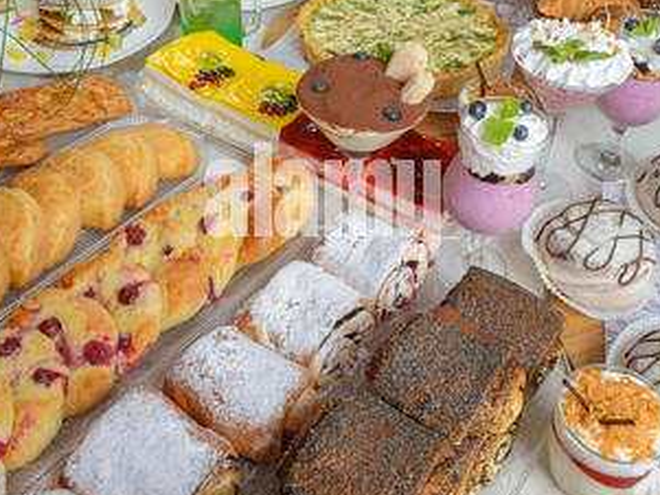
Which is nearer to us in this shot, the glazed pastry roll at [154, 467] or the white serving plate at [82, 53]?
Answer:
The glazed pastry roll
